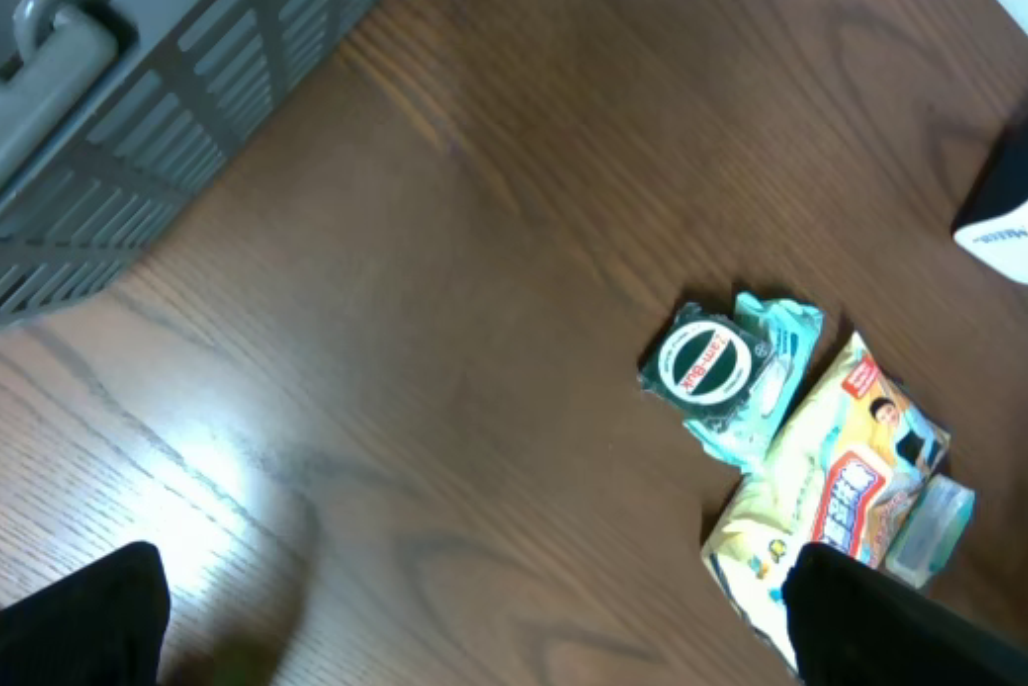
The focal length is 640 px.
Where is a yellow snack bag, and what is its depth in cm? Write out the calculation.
Location: (858, 445)
Edges: (741, 612), (907, 395)
Size in pixels = √((907 - 741)² + (612 - 395)²) = 273 px
True size ≈ 18.8 cm
Distance from the camera = focal length · true size / size in pixels = 640 · 18.8 / 273 = 44.1 cm
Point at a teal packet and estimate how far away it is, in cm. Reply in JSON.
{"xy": [779, 321], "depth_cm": 42.0}
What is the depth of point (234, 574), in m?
0.407
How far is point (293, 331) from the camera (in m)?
0.399
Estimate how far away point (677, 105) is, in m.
0.427
